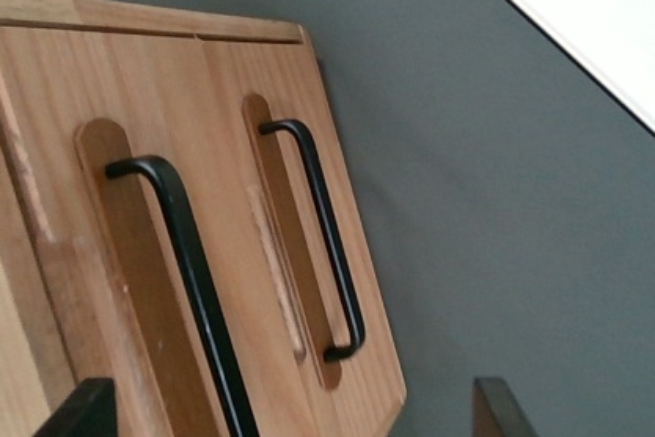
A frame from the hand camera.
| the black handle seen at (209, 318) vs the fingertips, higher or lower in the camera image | higher |
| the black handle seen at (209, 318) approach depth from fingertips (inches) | 4.6 |
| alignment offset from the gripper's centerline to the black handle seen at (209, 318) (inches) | left: 1.7, then down: 1.0 |
